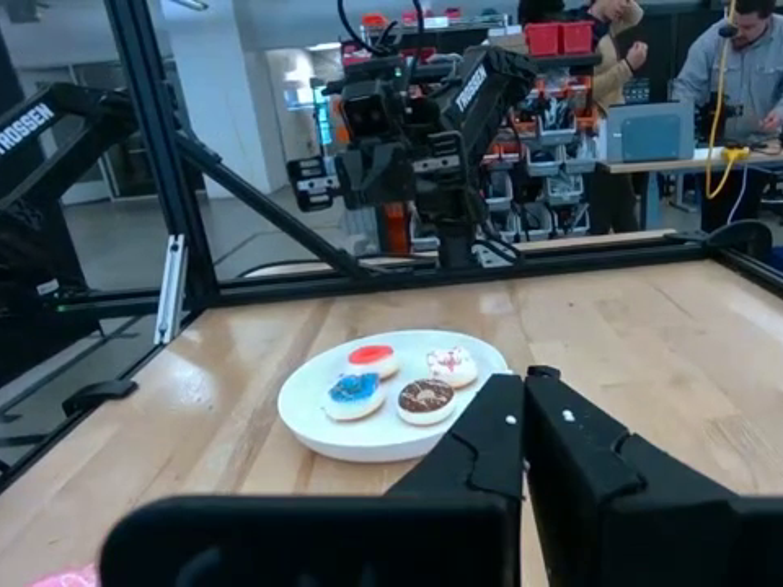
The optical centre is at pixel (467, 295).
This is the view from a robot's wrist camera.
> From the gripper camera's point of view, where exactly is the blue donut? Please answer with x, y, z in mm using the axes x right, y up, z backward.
(-94, -78, -438)
